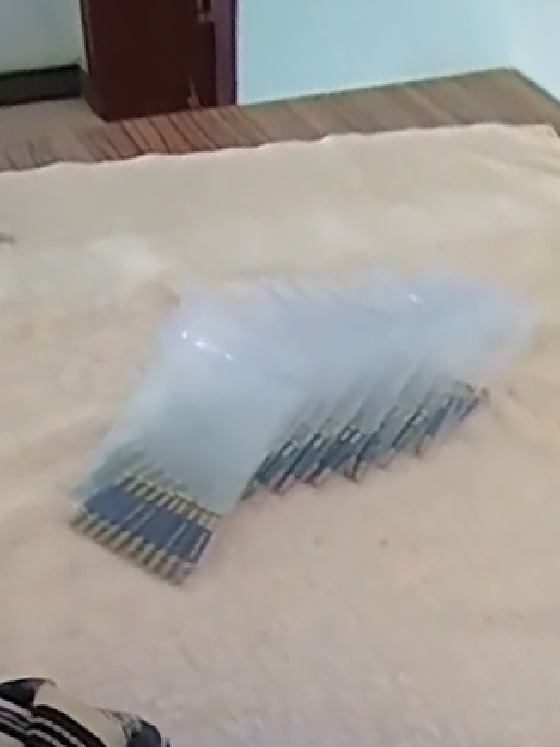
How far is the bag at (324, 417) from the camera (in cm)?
52.0
